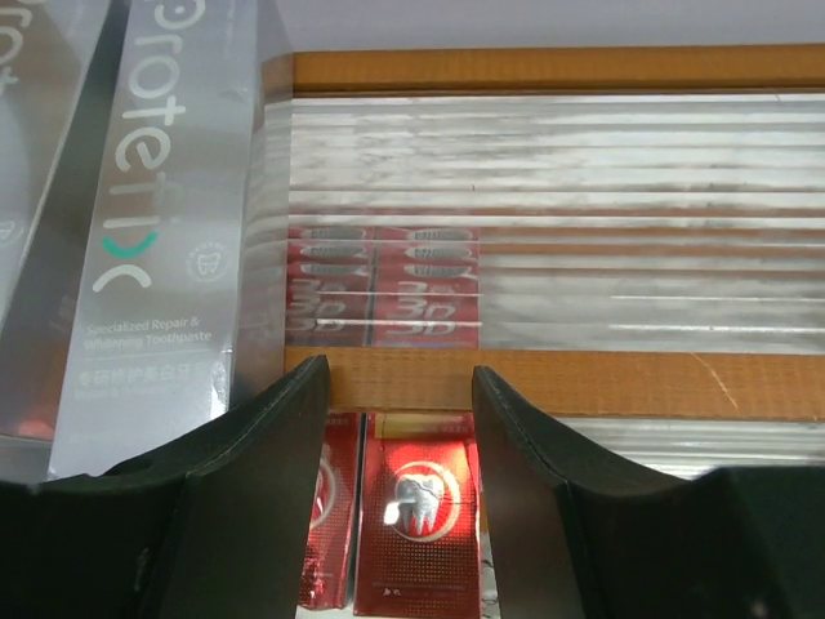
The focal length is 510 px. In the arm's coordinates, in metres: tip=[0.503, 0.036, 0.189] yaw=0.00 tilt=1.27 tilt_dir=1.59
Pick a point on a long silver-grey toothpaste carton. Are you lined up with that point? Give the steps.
Long silver-grey toothpaste carton: at (178, 332)
Spot straight below the gripper: (396, 385)
Offset right in the picture ≈ -0.051 m
Offset up in the picture ≈ 0.005 m
Picture right, in the arm's axes = (cos(yaw), sin(yaw)) = (cos(0.00), sin(0.00)) = (1.000, 0.000)
Picture up, in the arm's axes = (-sin(yaw), cos(yaw)) = (0.000, 1.000)
Move = offset right × picture right + offset up × picture up = -0.051 × (1.000, 0.000) + 0.005 × (0.000, 1.000) = (-0.051, 0.005) m
Goal = tip + move = (0.503, 0.036) + (-0.051, 0.005) = (0.452, 0.041) m
Distance to move = √((-0.051)² + 0.005²) = 0.051 m
Lined up (within 0.02 m)? 0.051 ≥ 0.02, so no
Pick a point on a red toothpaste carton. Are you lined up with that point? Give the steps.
Red toothpaste carton: at (419, 553)
Spot straight below the gripper: (396, 385)
Offset right in the picture ≈ 0.002 m
Offset up in the picture ≈ -0.051 m
Picture right, in the arm's axes = (cos(yaw), sin(yaw)) = (cos(0.00), sin(0.00)) = (1.000, 0.000)
Picture up, in the arm's axes = (-sin(yaw), cos(yaw)) = (0.000, 1.000)
Move = offset right × picture right + offset up × picture up = 0.002 × (1.000, 0.000) + (-0.051) × (0.000, 1.000) = (0.002, -0.051) m
Goal = tip + move = (0.503, 0.036) + (0.002, -0.051) = (0.505, -0.015) m
Distance to move = √(0.002² + (-0.051)²) = 0.051 m
Lined up (within 0.02 m)? 0.051 ≥ 0.02, so no
